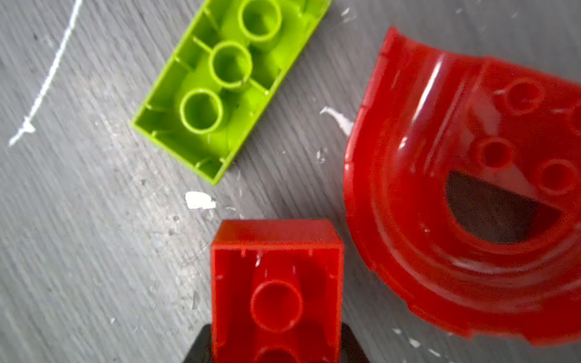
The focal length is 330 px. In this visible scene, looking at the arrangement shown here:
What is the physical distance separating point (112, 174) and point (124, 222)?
0.057 ft

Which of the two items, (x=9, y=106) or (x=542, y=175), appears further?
(x=9, y=106)

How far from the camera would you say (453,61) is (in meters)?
0.095

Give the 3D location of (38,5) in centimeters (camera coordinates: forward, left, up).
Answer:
(11.1, 9.1, 6.0)

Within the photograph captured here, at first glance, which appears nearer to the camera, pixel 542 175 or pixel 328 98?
pixel 542 175

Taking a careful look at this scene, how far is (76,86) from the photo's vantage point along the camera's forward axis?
0.116 m

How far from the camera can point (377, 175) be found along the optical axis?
0.108 m

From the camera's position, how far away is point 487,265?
0.108 m

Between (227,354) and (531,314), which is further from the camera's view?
(531,314)

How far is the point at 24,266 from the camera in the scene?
124mm

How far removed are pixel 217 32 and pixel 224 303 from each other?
0.249 ft

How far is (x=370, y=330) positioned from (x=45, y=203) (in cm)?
13.1

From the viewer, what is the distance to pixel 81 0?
0.112 metres

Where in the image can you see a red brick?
[277,263]

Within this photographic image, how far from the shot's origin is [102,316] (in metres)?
0.128

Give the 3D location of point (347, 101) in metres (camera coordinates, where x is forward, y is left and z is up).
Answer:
(0.120, -0.021, 0.028)

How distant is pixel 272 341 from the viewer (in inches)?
2.98

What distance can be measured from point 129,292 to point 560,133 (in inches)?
5.86
